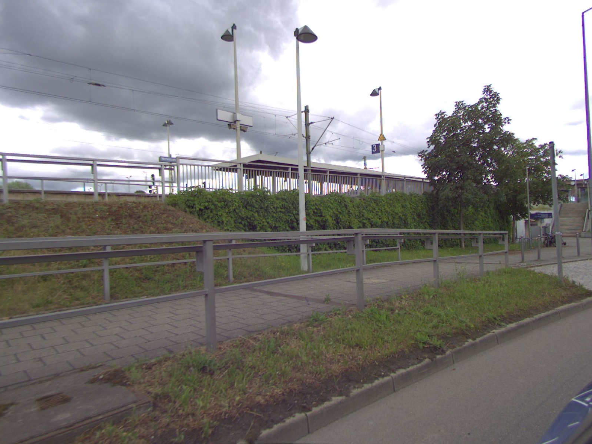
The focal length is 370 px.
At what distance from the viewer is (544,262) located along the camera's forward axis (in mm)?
12307

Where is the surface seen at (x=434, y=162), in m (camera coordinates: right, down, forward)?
(7.67, -3.18, 20.54)

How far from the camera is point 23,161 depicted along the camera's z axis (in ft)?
26.0

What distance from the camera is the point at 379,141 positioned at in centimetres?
2034

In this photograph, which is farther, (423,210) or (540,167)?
(540,167)

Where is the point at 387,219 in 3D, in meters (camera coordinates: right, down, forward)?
(4.37, -0.10, 17.66)

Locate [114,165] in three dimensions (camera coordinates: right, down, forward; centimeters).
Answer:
(-469, -139, 938)

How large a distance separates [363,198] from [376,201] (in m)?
0.98

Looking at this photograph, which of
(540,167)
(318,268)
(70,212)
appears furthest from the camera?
(540,167)

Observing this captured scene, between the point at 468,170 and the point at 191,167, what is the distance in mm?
15066

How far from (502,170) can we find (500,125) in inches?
103

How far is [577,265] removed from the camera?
11.8 meters

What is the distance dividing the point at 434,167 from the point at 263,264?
48.2 ft

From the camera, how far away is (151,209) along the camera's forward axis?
9036 mm

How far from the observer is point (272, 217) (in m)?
12.3

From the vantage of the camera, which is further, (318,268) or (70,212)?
(318,268)

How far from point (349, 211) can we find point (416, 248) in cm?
641

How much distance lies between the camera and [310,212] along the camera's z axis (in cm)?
1372

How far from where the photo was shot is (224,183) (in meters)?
11.6

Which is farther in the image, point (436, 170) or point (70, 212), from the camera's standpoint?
point (436, 170)

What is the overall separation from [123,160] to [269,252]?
4491 millimetres

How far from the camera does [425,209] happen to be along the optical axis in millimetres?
20854

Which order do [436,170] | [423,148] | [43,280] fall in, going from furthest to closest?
[423,148] > [436,170] > [43,280]
